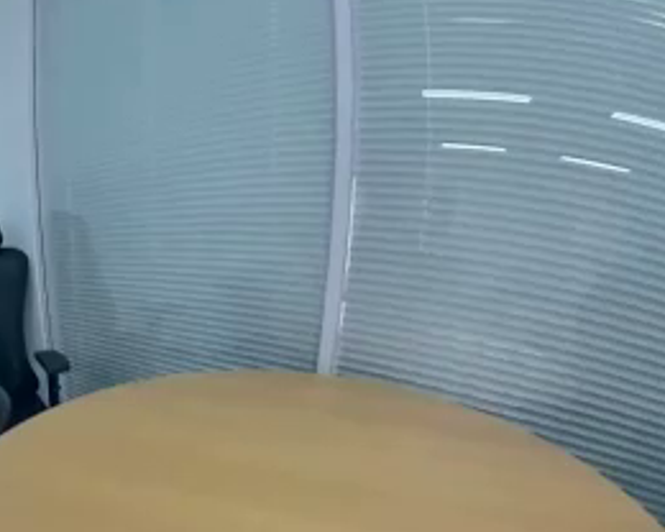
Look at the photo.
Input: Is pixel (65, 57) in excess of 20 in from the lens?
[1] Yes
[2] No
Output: [1]
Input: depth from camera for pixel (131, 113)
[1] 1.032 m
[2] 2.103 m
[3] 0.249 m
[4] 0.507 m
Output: [1]
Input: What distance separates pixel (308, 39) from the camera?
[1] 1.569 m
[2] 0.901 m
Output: [2]
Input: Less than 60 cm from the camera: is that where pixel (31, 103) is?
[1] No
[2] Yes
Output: [1]
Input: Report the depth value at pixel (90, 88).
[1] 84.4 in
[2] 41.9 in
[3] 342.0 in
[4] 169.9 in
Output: [2]
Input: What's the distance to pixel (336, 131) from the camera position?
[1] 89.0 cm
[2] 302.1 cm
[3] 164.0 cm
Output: [1]
